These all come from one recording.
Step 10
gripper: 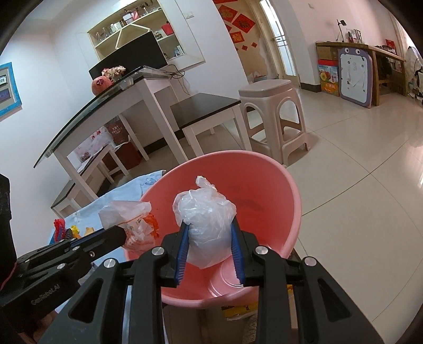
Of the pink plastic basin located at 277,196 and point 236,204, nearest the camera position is the pink plastic basin located at 277,196.
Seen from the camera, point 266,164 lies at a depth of 8.0 inches.
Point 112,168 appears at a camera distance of 66.8 inches.
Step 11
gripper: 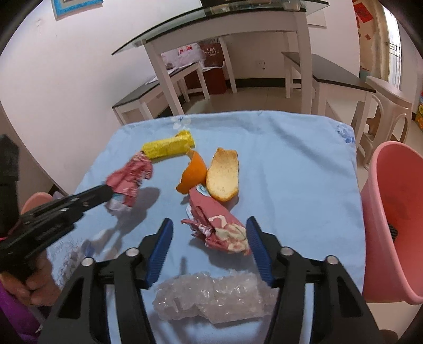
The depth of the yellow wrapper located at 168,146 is 9.7 inches.
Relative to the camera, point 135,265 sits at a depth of 2.6 inches.
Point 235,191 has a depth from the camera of 6.7 inches.
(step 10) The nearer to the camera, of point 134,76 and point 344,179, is point 134,76.
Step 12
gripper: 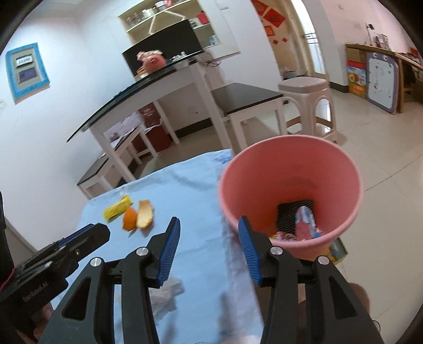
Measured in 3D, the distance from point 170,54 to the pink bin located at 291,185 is 58.6 inches.
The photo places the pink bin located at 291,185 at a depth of 13.3 inches.
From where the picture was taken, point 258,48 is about 50.2 inches away.
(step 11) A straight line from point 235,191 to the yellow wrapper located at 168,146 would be 5.4 inches long.
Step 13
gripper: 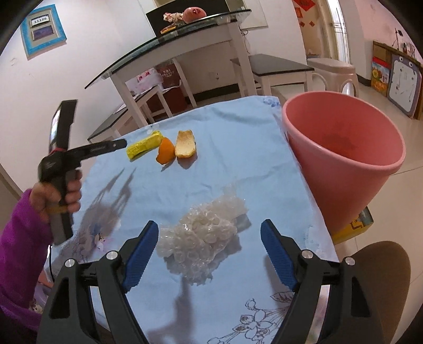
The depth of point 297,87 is 56.4 inches.
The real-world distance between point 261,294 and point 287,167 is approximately 5.7 inches.
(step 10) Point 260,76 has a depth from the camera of 98.4 inches.
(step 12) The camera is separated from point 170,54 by 44.2 inches.
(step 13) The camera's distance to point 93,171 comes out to 14.9 inches.
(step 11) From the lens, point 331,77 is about 16.8 inches away.
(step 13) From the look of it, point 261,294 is 4.3 inches from the camera.
